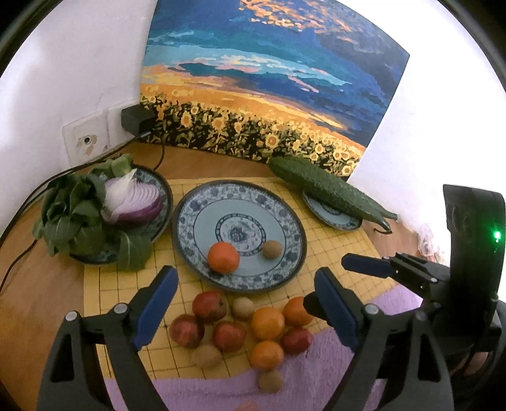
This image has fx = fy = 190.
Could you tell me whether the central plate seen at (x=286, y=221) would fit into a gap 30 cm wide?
yes
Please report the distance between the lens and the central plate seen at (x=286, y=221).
28.3 cm
